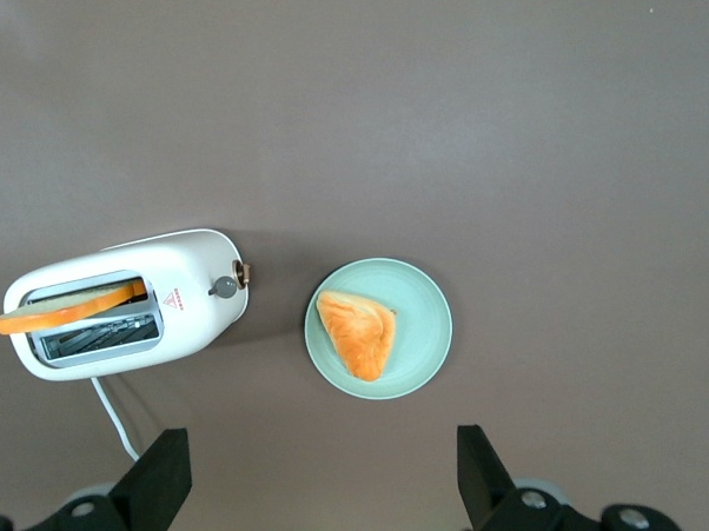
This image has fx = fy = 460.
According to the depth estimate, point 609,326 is 0.622 m from the camera.
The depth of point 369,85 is 0.585 m.
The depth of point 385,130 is 0.593 m.
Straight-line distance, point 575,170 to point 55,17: 0.704 m.
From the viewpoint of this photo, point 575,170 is 0.592 m away.
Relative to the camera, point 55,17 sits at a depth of 0.584 m.
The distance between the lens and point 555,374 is 0.636 m.
